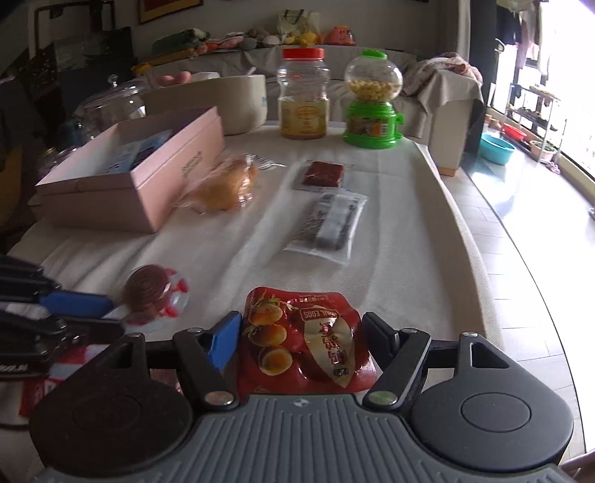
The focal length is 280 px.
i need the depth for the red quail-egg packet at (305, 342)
The camera is 0.121 m from the red quail-egg packet at (305, 342).

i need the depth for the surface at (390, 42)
The camera is 1.594 m from the surface at (390, 42).

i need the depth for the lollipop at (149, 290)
The camera is 0.163 m from the lollipop at (149, 290).

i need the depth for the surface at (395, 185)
The camera is 0.295 m from the surface at (395, 185).

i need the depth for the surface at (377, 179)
The camera is 0.308 m from the surface at (377, 179).

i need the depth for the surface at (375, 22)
The camera is 1.521 m from the surface at (375, 22).

